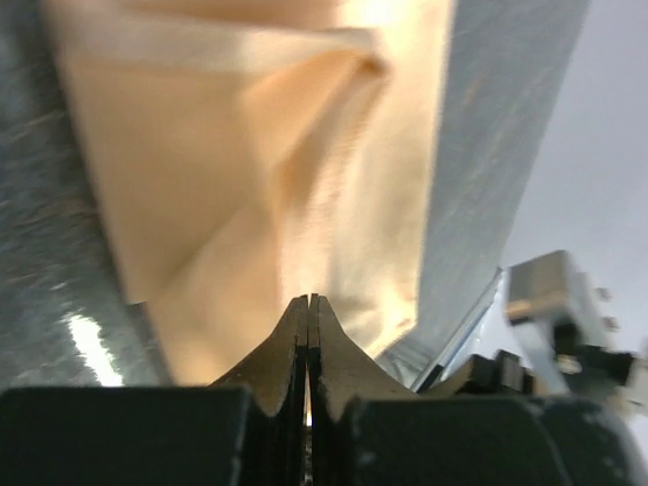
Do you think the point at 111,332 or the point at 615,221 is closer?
the point at 111,332

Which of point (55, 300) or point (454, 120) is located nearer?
point (55, 300)

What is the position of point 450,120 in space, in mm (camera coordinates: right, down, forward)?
(77, -74, 281)

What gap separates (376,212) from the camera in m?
0.228

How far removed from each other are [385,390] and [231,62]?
0.092 m

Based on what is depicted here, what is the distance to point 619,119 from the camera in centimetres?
50.6

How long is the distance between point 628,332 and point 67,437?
772mm

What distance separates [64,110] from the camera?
9.8 centimetres

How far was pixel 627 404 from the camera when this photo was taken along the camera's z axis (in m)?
0.143

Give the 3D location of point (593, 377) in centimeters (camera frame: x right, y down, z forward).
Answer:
(8.6, 4.3, 14.6)

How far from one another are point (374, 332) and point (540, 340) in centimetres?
13.9

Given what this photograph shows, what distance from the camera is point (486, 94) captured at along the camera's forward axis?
0.314 meters

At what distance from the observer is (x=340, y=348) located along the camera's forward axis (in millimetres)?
99

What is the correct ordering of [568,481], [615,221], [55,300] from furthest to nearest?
[615,221] > [55,300] > [568,481]

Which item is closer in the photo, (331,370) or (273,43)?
(331,370)

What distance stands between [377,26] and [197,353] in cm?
13.8

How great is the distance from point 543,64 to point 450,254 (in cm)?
18.5

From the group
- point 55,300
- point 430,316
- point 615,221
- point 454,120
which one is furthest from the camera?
point 615,221

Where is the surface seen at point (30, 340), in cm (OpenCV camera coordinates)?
(-7.5, 2.5, 11.4)

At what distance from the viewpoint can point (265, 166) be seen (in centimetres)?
14.2

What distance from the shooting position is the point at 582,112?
522 mm

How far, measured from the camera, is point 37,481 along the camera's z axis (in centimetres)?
2.9
